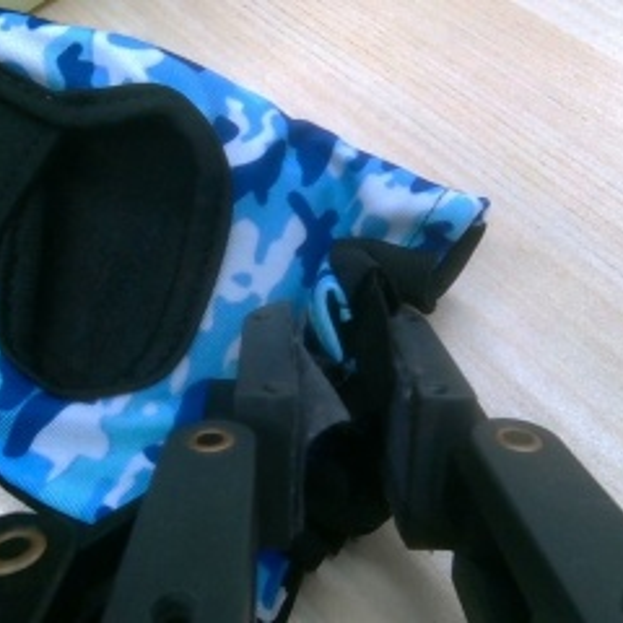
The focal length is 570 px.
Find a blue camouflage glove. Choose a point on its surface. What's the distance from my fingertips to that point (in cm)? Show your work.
Where the fingertips would meet: at (321, 344), depth ≈ 11.2 cm
Blue camouflage glove: at (120, 247), depth ≈ 8.8 cm
Forward = object depth − fingertip depth = 8.8 − 11.2 = -2.4 cm
Right of the fingertips ≈ -3.3 cm
Down from the fingertips ≈ -1.6 cm
Total distance = √(forward² + right² + down²) = √((-2.4)² + (-3.3)² + (-1.6)²) = 4.4 cm
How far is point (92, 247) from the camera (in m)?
0.088
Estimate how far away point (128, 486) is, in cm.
8.4
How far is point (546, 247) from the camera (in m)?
0.124
